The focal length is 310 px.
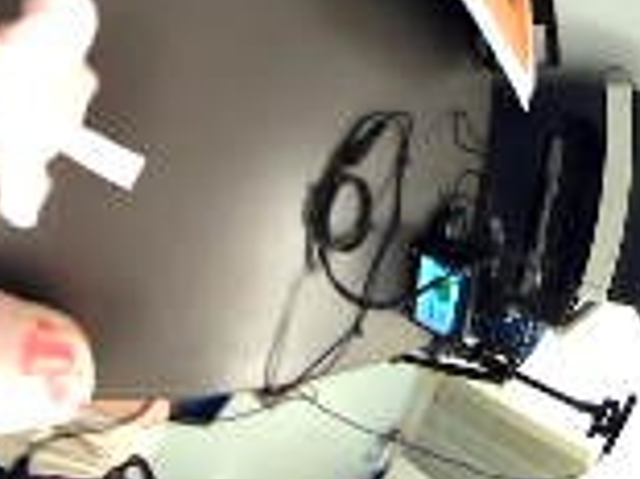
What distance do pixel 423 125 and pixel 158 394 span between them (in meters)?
0.444

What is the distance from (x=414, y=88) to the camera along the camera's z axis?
377 millimetres

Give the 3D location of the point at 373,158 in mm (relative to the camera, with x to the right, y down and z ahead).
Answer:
(64, -89, 360)

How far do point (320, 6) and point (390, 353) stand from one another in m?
0.504

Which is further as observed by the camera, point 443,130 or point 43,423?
point 443,130

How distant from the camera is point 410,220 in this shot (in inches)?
17.44

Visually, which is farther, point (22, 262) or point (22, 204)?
point (22, 262)

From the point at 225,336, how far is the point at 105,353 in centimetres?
11.6

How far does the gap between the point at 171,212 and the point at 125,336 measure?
12.2cm

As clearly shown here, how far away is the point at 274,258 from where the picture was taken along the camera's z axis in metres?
0.310

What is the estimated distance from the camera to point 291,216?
0.307 meters

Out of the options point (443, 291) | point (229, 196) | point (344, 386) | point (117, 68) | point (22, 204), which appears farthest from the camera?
point (344, 386)

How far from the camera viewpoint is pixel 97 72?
15.5cm

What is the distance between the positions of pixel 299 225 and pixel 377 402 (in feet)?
7.238

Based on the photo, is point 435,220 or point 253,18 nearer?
point 253,18

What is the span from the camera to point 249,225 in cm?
28.0

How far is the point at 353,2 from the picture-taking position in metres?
0.279

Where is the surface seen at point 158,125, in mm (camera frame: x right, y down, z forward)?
(-117, -83, 199)

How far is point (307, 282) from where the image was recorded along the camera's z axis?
350mm

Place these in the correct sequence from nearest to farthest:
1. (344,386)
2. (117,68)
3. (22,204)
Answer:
1. (22,204)
2. (117,68)
3. (344,386)

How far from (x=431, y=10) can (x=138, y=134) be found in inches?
16.60

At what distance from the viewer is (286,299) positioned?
1.115 feet

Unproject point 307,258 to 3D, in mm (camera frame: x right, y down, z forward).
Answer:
(-12, 20, 338)
